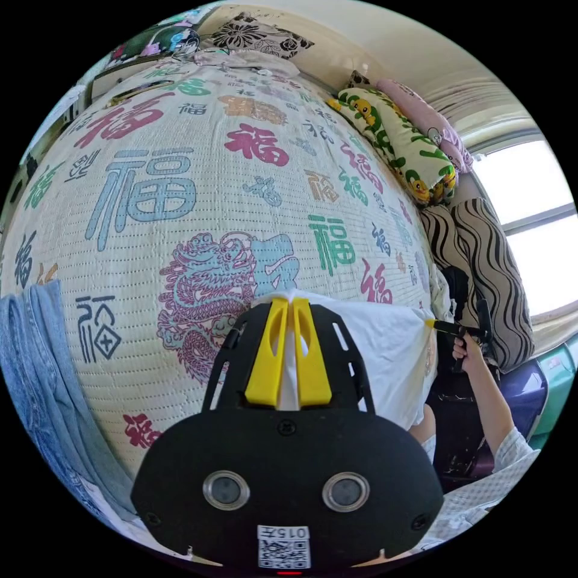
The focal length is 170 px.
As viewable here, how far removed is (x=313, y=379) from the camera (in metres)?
0.07

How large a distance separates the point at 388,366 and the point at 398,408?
13.4 centimetres

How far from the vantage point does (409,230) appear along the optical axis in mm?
559

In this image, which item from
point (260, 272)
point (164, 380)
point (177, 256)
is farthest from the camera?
point (260, 272)

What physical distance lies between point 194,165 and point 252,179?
9.0 cm

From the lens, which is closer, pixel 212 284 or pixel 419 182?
pixel 212 284

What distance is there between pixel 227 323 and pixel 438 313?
79.2cm

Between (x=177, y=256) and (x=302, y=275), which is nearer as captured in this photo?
(x=177, y=256)

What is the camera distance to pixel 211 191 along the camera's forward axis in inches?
7.14

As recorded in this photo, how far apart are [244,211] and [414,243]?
0.68 meters

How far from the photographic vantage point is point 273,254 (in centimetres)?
21.3

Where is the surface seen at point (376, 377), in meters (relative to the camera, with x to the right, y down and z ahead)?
(0.161, 0.160, 0.278)

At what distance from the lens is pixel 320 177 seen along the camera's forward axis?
302mm

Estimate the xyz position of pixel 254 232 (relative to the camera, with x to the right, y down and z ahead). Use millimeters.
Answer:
(-49, -79, 205)

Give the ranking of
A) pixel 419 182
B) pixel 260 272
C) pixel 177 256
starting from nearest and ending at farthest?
1. pixel 177 256
2. pixel 260 272
3. pixel 419 182

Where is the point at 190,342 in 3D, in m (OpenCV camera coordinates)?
(-0.101, 0.048, 0.145)

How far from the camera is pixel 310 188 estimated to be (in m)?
0.28

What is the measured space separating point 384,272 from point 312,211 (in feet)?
0.70

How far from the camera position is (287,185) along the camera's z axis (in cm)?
25.1

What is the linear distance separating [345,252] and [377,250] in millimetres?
121

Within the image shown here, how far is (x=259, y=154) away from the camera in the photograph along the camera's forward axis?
233 millimetres

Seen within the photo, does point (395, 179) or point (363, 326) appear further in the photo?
point (395, 179)

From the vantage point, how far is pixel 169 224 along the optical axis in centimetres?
15.1
